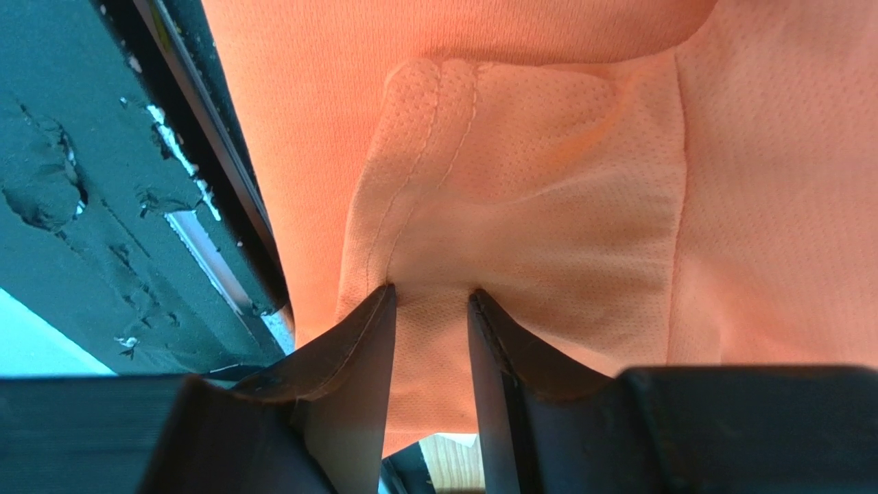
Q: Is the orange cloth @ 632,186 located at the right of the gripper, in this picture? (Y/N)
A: Y
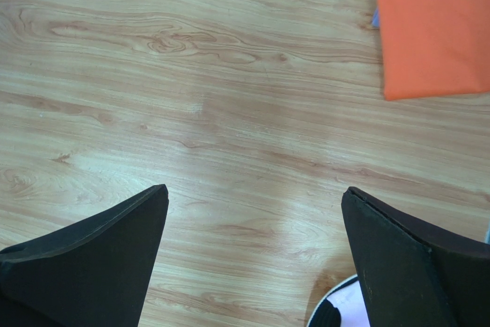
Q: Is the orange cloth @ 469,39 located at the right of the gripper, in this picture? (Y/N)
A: Y
